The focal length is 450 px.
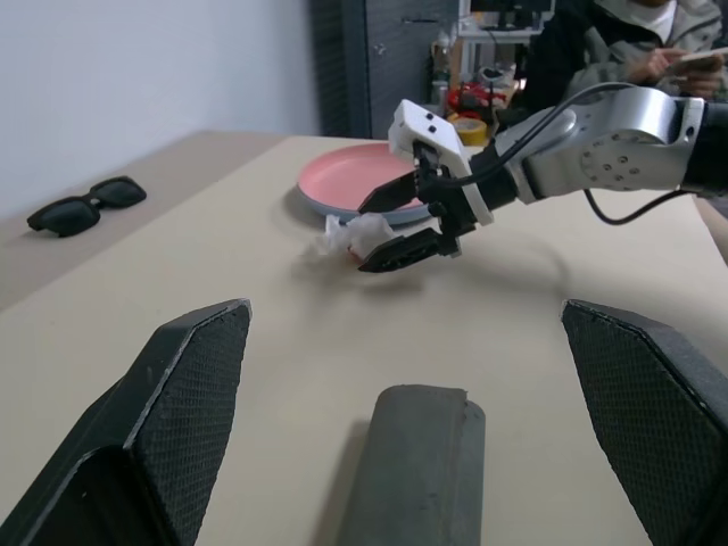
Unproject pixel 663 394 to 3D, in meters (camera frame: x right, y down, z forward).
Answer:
(0.046, 0.018, 0.068)

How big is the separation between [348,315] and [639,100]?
0.847 ft

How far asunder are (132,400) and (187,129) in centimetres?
86.3

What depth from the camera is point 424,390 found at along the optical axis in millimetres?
244

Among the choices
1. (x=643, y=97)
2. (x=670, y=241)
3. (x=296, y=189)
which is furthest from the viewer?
(x=296, y=189)

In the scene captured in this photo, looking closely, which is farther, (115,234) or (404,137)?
(115,234)

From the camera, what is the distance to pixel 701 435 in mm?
60

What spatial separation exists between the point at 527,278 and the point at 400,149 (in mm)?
162

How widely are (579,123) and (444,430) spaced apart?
248 mm

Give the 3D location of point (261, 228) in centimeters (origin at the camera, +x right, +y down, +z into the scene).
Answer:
(-11.4, -5.3, 50.0)

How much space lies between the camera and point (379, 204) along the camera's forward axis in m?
0.418

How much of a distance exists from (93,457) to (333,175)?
0.559 meters

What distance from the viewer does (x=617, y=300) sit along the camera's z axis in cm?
36.0

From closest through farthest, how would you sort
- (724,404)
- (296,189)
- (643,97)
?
(724,404) < (643,97) < (296,189)

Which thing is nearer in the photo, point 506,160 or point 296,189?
point 506,160

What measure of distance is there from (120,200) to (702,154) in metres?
0.596

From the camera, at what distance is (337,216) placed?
17.25 inches

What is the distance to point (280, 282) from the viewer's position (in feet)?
1.324

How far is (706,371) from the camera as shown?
0.066m

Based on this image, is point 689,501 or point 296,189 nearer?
point 689,501

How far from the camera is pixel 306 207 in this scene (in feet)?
1.764

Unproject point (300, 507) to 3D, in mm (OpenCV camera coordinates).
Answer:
(-32, 118, 226)

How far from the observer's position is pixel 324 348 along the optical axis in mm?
327
